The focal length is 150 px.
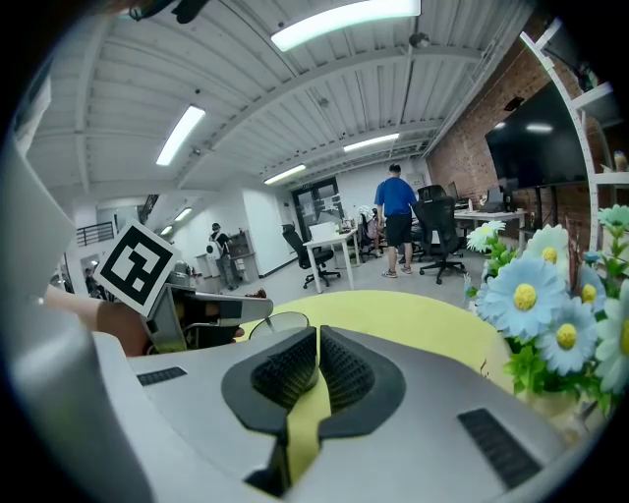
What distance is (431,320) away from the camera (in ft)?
0.860

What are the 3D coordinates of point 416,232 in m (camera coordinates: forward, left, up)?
(2.491, -1.855, 0.398)

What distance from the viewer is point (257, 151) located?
9.866ft

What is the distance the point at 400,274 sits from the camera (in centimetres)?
222.1

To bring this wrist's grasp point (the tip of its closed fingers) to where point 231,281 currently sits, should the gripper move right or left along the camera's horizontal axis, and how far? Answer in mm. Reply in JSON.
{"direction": "left", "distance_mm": 2216}

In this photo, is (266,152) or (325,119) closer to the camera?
(325,119)

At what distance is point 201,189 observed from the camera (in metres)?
3.399

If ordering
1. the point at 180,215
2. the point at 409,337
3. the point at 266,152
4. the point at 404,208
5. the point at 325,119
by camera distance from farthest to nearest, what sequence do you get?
the point at 180,215 > the point at 266,152 > the point at 325,119 > the point at 404,208 > the point at 409,337

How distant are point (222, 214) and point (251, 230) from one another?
113.5cm

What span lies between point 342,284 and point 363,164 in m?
4.345

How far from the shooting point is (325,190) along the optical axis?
530.7 cm

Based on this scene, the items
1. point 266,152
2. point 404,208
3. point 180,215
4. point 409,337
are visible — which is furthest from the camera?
point 180,215

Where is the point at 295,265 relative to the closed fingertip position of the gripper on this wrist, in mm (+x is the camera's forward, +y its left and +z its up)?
(4598, 690, -338)

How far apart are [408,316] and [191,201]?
6.131 meters

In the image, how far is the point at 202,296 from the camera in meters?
0.129

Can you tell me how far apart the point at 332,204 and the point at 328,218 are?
2.988m

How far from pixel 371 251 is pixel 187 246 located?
6.430m

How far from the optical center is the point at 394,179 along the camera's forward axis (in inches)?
76.18

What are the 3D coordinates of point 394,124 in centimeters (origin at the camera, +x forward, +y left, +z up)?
(278.1, -192.8, 323.0)

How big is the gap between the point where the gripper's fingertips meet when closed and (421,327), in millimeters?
289

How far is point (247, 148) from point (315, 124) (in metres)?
1.598

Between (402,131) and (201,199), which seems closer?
(402,131)

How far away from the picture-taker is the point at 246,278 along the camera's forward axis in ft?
12.511

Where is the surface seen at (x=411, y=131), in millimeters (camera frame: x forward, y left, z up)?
(2719, -2335, 3045)

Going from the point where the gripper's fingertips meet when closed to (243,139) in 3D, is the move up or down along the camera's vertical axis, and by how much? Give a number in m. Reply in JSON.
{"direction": "up", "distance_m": 2.353}

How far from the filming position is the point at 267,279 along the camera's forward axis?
3832mm

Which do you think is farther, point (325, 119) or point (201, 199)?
point (201, 199)
